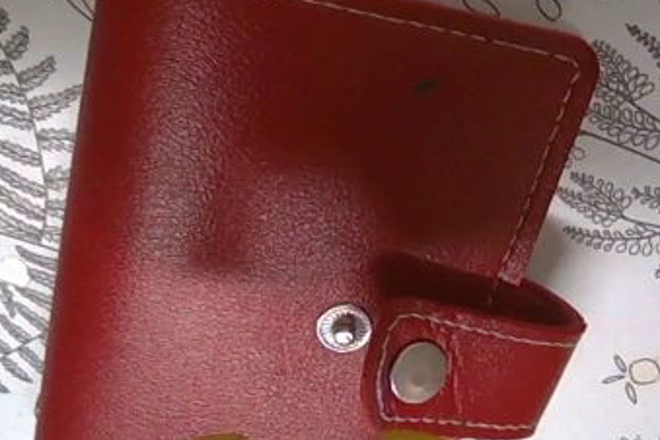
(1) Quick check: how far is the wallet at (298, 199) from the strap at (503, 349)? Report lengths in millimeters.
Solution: 40 millimeters
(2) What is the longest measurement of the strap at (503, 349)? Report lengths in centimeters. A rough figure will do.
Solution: 3 centimeters
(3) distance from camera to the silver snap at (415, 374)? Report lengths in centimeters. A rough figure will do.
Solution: 11 centimeters
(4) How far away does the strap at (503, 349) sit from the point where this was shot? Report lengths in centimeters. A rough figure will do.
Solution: 12 centimeters
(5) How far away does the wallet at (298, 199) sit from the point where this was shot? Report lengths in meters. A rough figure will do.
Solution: 0.11 meters
